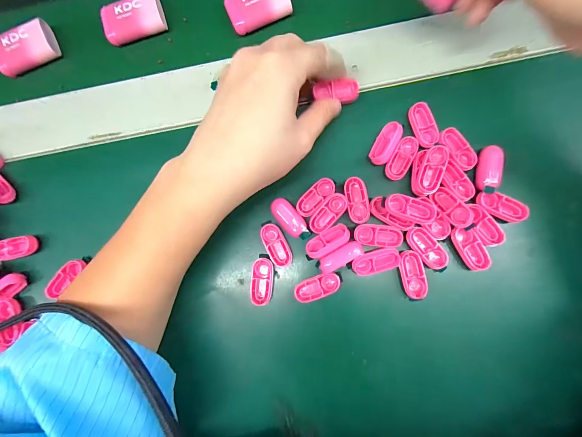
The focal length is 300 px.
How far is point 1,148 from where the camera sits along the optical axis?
249 millimetres

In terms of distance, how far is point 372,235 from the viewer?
221 millimetres

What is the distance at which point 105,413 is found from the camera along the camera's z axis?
149 millimetres

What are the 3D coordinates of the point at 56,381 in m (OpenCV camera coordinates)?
(-0.115, 0.079, 0.146)

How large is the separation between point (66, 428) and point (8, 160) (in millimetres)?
229

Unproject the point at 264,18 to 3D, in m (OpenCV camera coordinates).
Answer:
(-0.022, -0.164, 0.244)

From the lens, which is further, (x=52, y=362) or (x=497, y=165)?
(x=497, y=165)

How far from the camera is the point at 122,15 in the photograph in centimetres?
25.3

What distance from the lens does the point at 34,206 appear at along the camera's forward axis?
0.794ft

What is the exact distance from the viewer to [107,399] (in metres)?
0.151

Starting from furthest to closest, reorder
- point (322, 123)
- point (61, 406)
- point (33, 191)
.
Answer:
point (33, 191) → point (322, 123) → point (61, 406)

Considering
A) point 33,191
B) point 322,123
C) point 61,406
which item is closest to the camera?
point 61,406

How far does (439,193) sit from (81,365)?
0.802ft

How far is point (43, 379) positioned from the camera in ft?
0.477

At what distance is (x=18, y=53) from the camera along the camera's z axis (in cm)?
25.6

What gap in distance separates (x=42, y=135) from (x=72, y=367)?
0.646 ft

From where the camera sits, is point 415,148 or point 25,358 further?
point 415,148

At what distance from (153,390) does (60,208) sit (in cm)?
19.6

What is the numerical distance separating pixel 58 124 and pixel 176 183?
0.521ft

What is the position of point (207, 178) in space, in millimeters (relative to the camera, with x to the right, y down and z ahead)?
(-47, -22, 166)

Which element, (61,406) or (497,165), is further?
(497,165)

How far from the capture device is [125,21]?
0.253 m
